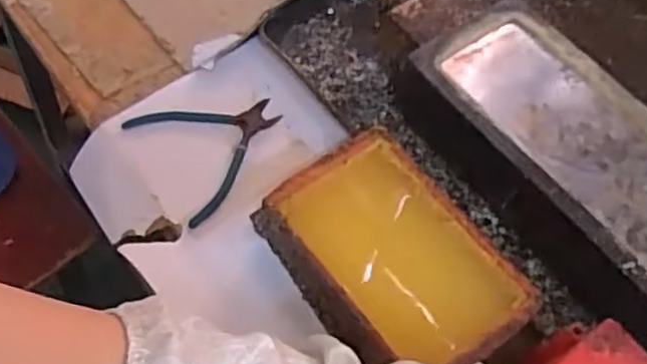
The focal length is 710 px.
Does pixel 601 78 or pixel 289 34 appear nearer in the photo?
pixel 601 78

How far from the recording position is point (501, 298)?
58.4 cm

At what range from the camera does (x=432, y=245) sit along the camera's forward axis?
608mm

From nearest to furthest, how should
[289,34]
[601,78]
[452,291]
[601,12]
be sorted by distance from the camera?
1. [452,291]
2. [601,78]
3. [289,34]
4. [601,12]

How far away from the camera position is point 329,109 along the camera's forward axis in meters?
0.70

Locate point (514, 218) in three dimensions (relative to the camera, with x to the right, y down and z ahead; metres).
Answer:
(0.169, 0.033, 0.664)

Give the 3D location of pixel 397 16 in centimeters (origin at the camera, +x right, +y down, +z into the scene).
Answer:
(6.9, -15.7, 68.7)

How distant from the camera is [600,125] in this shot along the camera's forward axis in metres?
0.64

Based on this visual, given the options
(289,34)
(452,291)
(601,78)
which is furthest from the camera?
(289,34)

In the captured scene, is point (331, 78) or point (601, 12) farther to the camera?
point (601, 12)

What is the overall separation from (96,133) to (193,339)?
1.161 ft

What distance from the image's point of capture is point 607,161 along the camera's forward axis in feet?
2.06

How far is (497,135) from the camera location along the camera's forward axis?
62.6 centimetres

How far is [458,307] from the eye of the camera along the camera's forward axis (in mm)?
591

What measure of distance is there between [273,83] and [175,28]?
144 mm

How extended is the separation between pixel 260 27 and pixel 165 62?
109 millimetres

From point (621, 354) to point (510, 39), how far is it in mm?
306

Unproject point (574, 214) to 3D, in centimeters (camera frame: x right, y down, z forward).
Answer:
(19.7, 2.6, 59.3)

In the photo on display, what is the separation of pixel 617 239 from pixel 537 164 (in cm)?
8.3

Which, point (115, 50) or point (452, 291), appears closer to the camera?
point (452, 291)

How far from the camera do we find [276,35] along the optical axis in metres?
0.73

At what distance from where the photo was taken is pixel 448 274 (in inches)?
23.66

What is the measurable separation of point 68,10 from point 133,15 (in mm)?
74
